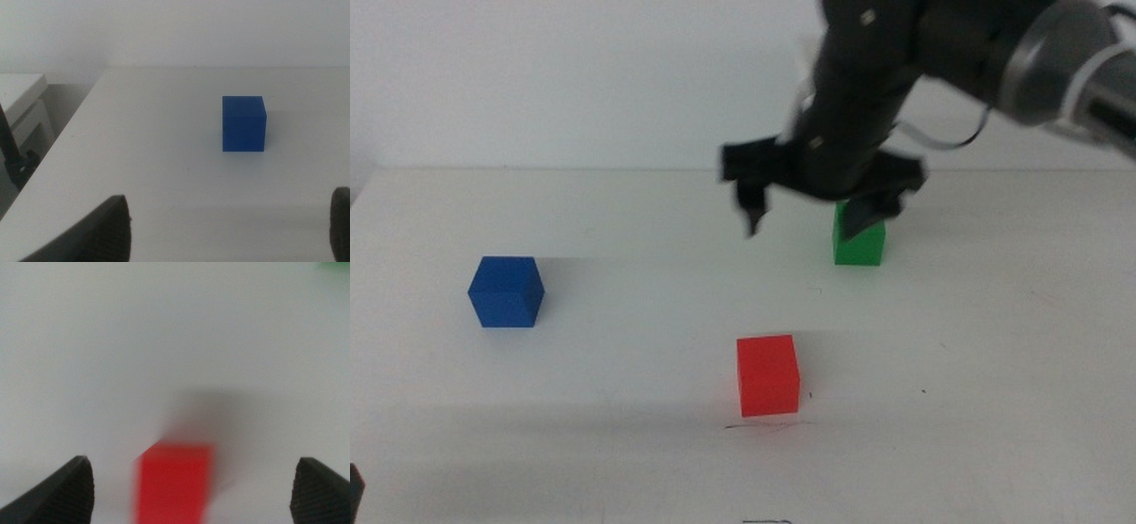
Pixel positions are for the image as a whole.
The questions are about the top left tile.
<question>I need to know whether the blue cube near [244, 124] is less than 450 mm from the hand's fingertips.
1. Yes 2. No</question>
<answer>1</answer>
